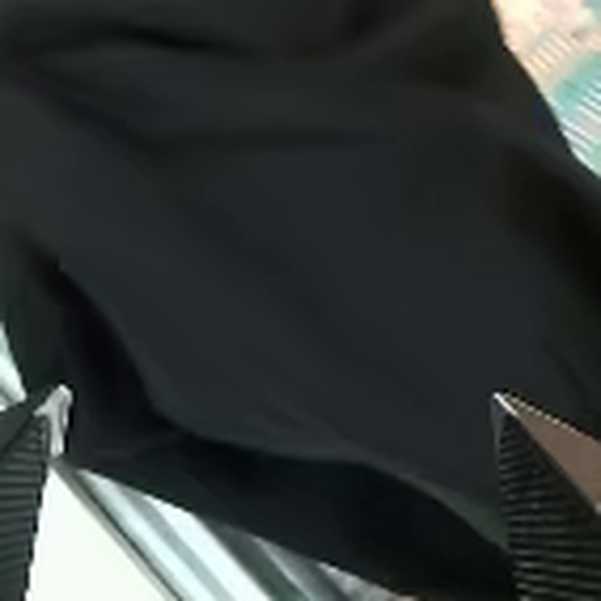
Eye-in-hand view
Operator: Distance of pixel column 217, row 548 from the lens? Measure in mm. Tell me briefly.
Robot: 552 millimeters.
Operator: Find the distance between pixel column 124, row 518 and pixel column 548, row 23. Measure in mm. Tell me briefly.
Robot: approx 393 millimeters
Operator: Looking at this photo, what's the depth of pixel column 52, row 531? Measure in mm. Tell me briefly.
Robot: Roughly 569 millimeters.
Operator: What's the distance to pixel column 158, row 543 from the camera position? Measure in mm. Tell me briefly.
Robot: About 561 millimeters.
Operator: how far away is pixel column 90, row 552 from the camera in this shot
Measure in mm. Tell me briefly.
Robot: Around 564 millimeters.
